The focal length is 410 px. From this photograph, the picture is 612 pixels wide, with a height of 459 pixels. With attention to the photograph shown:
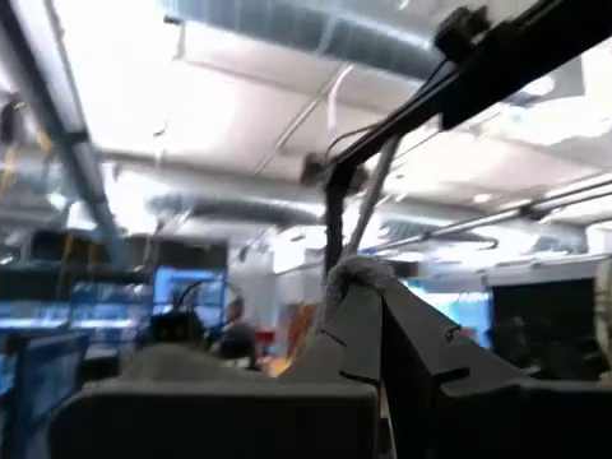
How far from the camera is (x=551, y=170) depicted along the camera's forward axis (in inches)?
153.74

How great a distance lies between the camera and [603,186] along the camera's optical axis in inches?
155.92

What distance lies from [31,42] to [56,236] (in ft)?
12.447

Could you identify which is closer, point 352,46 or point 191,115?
point 352,46

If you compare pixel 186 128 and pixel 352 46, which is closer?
pixel 352 46

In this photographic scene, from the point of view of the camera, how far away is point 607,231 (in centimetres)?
475.3

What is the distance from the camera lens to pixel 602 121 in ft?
8.266

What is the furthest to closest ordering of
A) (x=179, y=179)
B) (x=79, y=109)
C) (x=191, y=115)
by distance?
(x=179, y=179) > (x=191, y=115) > (x=79, y=109)

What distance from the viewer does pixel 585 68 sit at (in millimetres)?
2269

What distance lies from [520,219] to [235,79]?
12.273ft

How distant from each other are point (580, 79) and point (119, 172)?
11.991 ft

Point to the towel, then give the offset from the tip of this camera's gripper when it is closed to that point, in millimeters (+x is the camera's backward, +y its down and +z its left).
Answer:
(360, 268), offset (3, -10, 5)

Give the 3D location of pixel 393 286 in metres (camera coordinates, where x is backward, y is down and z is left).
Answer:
(-0.097, 0.014, -0.021)

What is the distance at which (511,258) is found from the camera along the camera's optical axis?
15.472 ft

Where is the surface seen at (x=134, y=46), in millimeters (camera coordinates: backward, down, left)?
(-2499, -1069, 998)

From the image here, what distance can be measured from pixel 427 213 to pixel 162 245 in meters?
3.012

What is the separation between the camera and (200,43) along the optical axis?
2509mm

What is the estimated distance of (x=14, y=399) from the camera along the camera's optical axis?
3.482 ft
